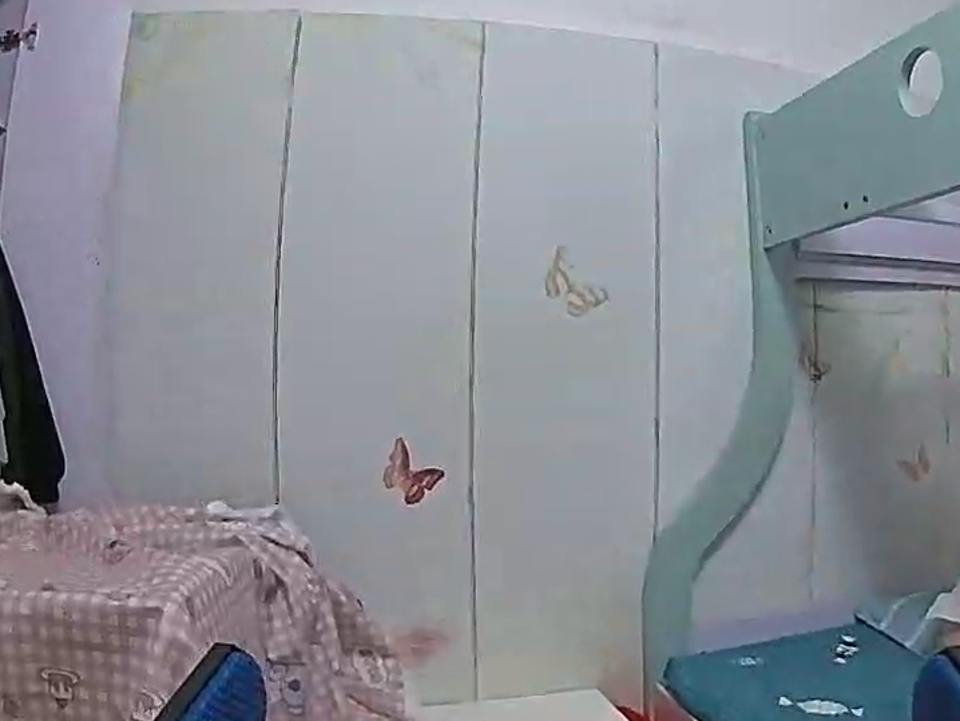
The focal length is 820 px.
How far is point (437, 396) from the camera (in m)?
1.63
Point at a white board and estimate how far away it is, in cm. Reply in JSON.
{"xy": [562, 499], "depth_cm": 171.3}
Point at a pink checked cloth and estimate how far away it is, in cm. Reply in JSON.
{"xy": [12, 633], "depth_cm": 75.5}
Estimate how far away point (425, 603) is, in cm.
163.6
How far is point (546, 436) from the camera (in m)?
1.70
